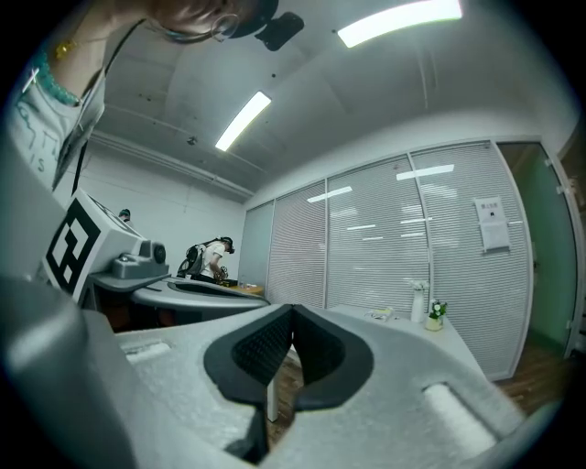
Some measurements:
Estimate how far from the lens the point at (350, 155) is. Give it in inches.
68.8 in
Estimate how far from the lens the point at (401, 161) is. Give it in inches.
50.2 in
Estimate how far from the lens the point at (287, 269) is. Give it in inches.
80.7 in
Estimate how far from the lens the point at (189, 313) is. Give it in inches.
2.6 in
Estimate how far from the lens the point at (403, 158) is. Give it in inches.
49.6 in
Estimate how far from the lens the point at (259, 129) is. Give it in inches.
92.9 in
